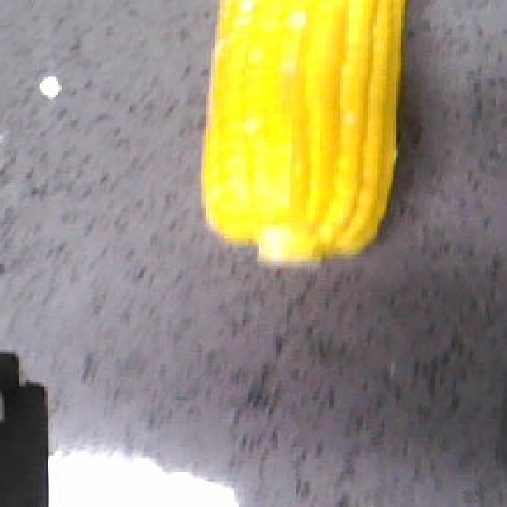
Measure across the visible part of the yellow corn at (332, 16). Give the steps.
Physical size ≈ 4.9 cm
Edges: (220, 9), (401, 21)
Size in pixels = √((401 - 220)² + (21 - 9)²) = 181 px
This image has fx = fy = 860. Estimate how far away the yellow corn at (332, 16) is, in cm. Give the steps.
Distance = focal length × physical size / size in pixels = 860 × 4.9 / 181 = 23.3 cm
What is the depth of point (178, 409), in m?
0.248
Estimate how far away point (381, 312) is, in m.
0.252
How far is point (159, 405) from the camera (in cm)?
24.8
